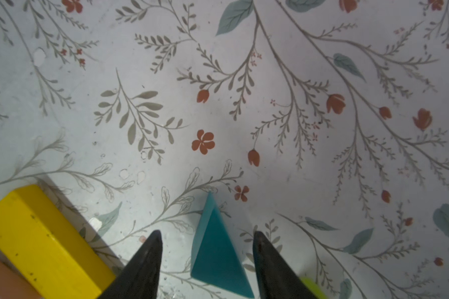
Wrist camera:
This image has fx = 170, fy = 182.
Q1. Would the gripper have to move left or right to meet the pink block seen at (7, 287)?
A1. Left

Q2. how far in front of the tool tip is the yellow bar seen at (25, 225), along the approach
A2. 1 cm

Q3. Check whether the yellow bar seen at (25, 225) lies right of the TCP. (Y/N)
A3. N

